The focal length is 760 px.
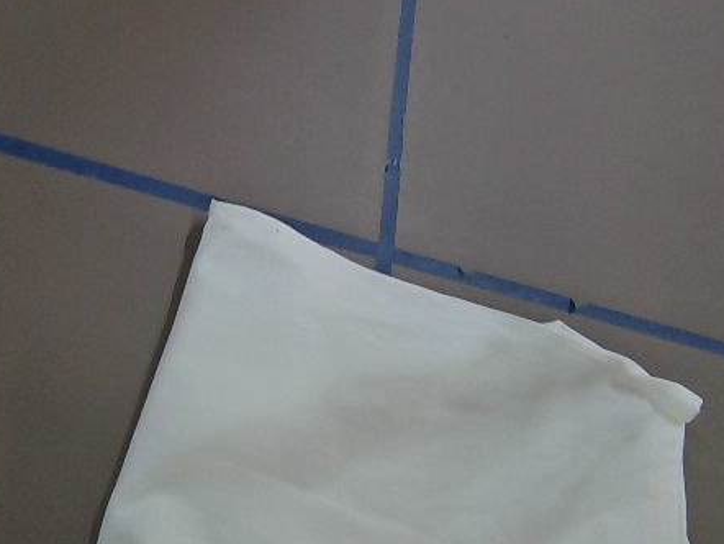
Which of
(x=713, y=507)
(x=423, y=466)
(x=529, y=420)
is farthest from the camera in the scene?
(x=713, y=507)

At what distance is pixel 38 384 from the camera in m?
0.346

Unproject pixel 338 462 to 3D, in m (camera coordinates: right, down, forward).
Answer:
(-0.012, 0.097, 0.385)

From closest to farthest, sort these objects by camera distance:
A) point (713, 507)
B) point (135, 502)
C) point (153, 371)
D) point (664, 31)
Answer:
point (135, 502), point (153, 371), point (713, 507), point (664, 31)

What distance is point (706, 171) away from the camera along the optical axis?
22.54 inches

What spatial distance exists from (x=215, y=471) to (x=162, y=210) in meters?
0.139

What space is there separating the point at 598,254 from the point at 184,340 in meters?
0.277

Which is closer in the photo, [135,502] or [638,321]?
[135,502]

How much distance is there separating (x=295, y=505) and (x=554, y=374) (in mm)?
175

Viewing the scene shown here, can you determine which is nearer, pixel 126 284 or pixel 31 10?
pixel 126 284

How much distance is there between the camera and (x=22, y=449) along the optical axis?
0.334 meters

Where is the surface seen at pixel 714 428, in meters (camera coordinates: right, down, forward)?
(0.222, 0.099, 0.489)

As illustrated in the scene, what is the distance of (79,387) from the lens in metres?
0.353

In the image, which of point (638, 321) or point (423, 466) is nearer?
point (423, 466)

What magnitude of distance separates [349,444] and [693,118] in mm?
379

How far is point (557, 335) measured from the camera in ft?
1.510

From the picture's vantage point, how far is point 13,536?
32.1cm

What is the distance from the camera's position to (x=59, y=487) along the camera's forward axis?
1.099 feet

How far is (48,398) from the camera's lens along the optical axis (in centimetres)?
34.6

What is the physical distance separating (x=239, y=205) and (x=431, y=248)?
0.117 metres

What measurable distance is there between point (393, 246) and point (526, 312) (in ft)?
0.298

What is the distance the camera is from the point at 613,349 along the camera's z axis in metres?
0.480

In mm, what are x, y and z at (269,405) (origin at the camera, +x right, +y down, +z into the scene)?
(-47, 68, 382)
